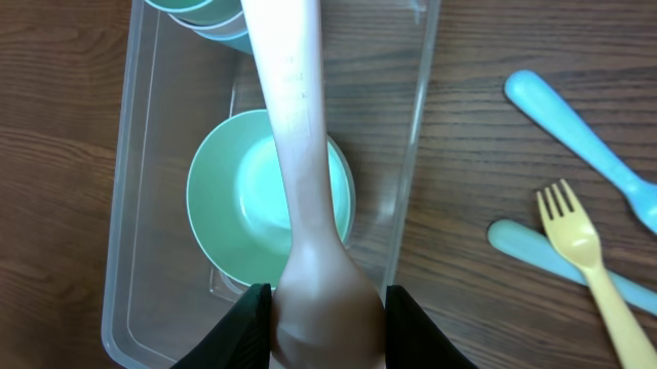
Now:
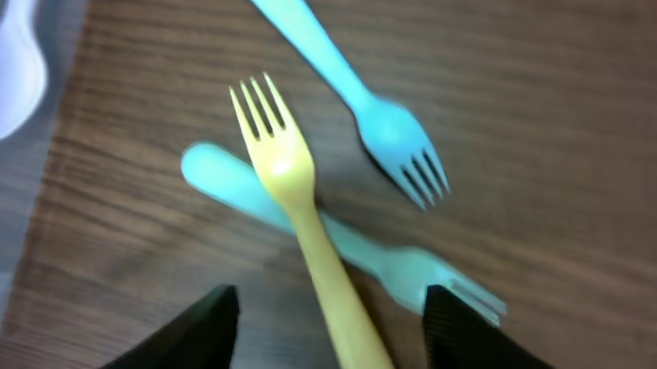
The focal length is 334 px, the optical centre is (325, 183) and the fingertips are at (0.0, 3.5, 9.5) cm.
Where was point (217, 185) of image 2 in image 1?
[517, 249]
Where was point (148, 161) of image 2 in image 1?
[458, 231]
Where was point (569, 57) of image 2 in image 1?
out of view
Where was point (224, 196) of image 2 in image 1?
[522, 256]
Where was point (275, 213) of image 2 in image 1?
[567, 269]
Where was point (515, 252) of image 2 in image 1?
out of view
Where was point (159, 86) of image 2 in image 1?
[461, 180]
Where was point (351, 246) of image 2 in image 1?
[634, 294]
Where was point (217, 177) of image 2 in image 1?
[517, 244]
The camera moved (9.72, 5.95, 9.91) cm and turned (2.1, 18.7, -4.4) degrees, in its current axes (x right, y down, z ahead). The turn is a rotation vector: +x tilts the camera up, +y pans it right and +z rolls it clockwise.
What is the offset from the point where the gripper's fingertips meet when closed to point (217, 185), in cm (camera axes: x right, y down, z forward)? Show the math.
In image 1: (517, 249)
Lens distortion: small
Corrected for the turn = (517, 249) rotated by (-2.1, -18.7, 4.4) degrees = (387, 263)
Parallax in x = 387 - 217 = 170 px
Pixels from centre = 387 - 325 = 62 px
Depth = (focal length * move right - pixels from centre * move ahead) / parallax = (334 * 9.72 - 62 * 9.91) / 170 = (3246.48 - 614.42) / 170 = 2632.06 / 170 = 15.5 cm
Right of the camera = (x - centre x) * depth / focal length = (217 - 325) * 15.5 / 334 = -5.0 cm
Down from the camera = (y - centre y) * depth / focal length = (185 - 183) * 15.5 / 334 = 0.1 cm
Offset = (right, down, depth) - fingertips = (-5.0, 0.1, 15.5) - (0.0, 3.5, 9.5) = (-5.0, -3.4, 6.0) cm
Between the fingers? no
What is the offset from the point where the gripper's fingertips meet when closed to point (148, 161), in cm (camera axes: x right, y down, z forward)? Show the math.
In image 1: (458, 231)
Lens distortion: small
Corrected for the turn = (458, 231) rotated by (-2.1, -18.7, 4.4) degrees = (339, 245)
Parallax in x = 339 - 148 = 191 px
Pixels from centre = 339 - 325 = 14 px
Depth = (focal length * move right - pixels from centre * move ahead) / parallax = (334 * 9.72 - 14 * 9.91) / 191 = (3246.48 - 138.74) / 191 = 3107.74 / 191 = 16.3 cm
Right of the camera = (x - centre x) * depth / focal length = (148 - 325) * 16.3 / 334 = -8.6 cm
Down from the camera = (y - centre y) * depth / focal length = (161 - 183) * 16.3 / 334 = -1.1 cm
Offset = (right, down, depth) - fingertips = (-8.6, -1.1, 16.3) - (0.0, 3.5, 9.5) = (-8.6, -4.6, 6.8) cm
Between the fingers? no
